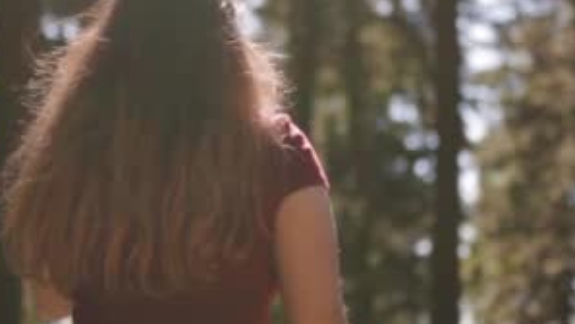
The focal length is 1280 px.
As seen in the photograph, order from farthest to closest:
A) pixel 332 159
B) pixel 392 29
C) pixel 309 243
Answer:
pixel 332 159
pixel 392 29
pixel 309 243

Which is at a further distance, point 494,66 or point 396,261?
point 396,261

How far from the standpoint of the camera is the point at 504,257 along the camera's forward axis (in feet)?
76.0

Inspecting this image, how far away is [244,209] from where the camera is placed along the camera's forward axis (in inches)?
128

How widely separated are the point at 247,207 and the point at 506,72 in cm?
1913

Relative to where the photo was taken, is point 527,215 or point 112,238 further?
point 527,215

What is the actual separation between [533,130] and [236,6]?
1864 cm

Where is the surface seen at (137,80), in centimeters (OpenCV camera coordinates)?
(-39, -22, 337)

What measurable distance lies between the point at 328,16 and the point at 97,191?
19.7m

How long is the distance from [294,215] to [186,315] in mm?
373

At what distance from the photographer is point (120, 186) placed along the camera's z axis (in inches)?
129

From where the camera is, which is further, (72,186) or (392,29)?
(392,29)

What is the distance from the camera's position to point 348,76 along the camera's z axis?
2297 cm

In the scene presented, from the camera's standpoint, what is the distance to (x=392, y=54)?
2183 cm

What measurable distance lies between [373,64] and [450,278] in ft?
25.6

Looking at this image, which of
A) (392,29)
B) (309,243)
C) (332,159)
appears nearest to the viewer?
(309,243)

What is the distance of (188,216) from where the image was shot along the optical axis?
128 inches

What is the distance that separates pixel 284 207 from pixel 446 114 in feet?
41.0

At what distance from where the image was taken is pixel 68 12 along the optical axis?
19691 mm

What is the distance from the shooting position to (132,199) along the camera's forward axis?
328 centimetres

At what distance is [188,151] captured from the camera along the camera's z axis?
3300mm

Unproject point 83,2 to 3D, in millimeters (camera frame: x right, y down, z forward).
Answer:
(-2965, -2320, 18508)

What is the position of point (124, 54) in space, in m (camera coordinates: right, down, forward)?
(-0.43, -0.29, 3.39)
